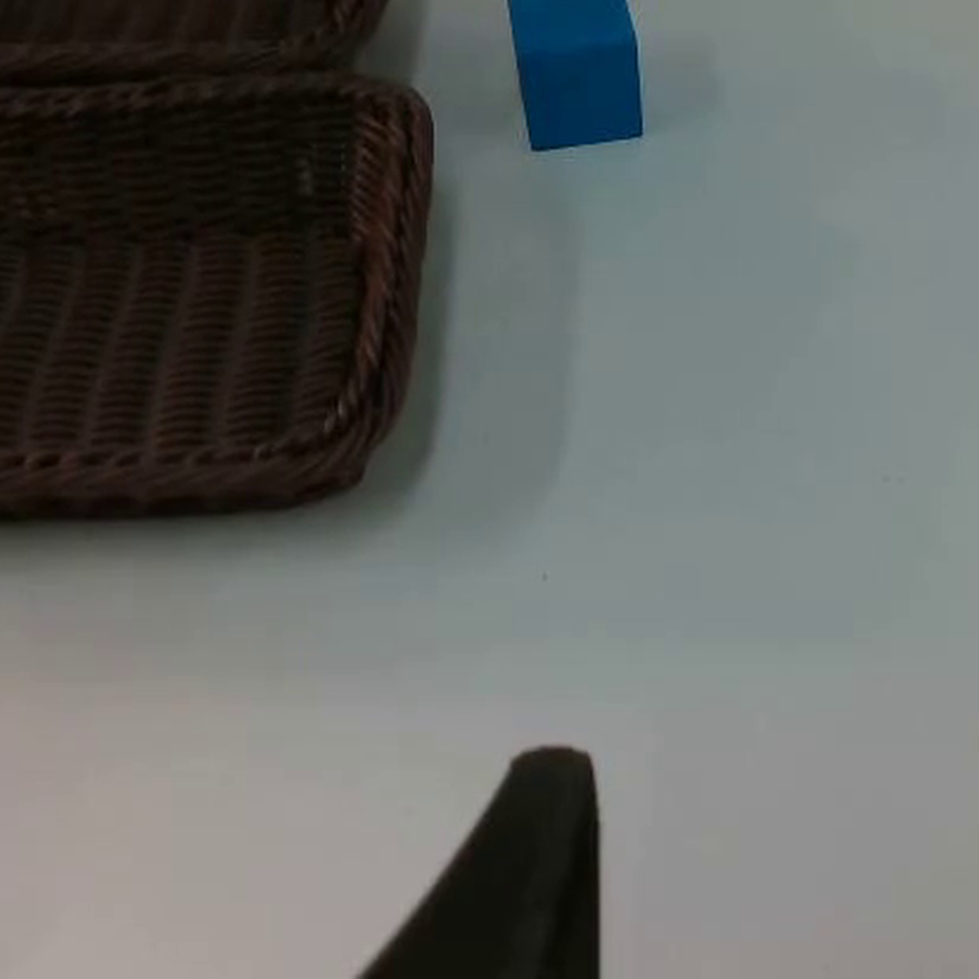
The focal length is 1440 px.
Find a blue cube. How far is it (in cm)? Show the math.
Location: (572, 24)
Opposite edges: (520, 69), (635, 53)
Apparent size = √((635 − 520)² + (69 − 53)²) = 116 px
True size ≈ 4.7 cm
Distance from the camera = focal length × true size / apparent size = 1440 × 4.7 / 116 = 58.3 cm
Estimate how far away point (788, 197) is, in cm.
59.2
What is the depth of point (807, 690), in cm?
44.1
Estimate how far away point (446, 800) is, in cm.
42.3
